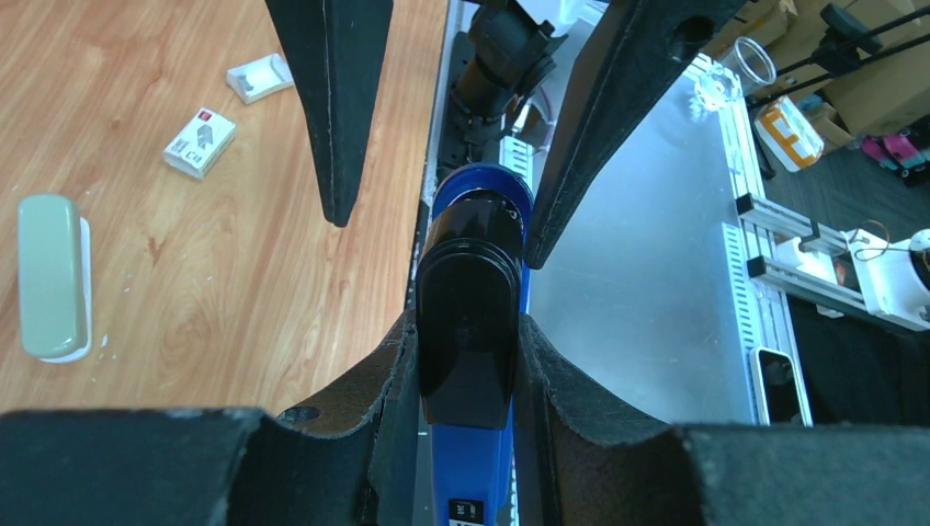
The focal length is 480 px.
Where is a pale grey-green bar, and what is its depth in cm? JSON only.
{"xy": [49, 274], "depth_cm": 29.0}
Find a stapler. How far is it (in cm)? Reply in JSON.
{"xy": [466, 252], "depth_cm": 11.4}
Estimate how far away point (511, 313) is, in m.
0.121
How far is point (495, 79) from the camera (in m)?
0.494
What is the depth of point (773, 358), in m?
0.636
